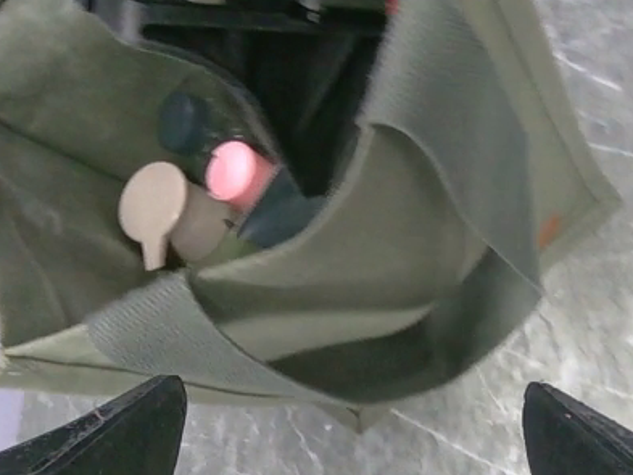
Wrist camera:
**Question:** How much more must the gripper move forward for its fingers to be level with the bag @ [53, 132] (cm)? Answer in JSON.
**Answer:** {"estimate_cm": 24}

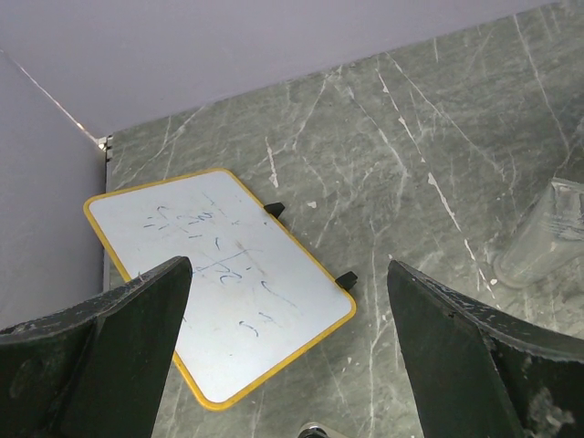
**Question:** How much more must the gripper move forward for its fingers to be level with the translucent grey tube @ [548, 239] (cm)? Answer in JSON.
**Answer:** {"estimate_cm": 12}

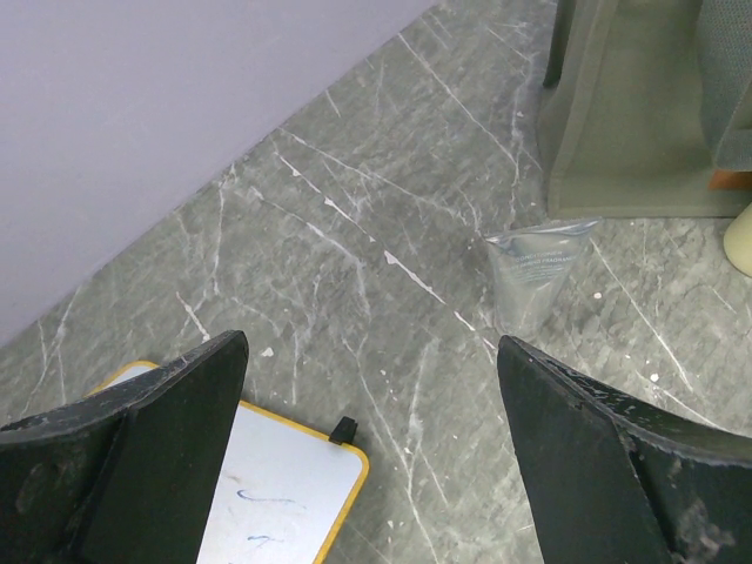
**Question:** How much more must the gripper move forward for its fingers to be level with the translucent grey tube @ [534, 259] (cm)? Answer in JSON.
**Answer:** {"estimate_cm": 15}

